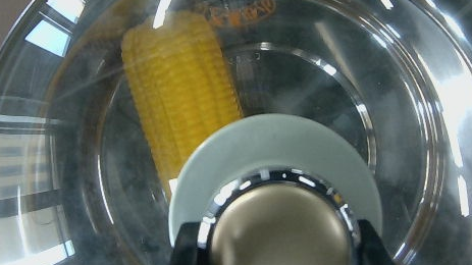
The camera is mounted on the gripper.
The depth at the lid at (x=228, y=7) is 22.3cm.
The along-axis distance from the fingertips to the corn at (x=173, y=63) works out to 6.8cm.
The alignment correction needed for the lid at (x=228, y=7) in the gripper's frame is 1.7cm to the left and 8.4cm up.
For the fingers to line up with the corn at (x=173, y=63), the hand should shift 4.3cm to the left.
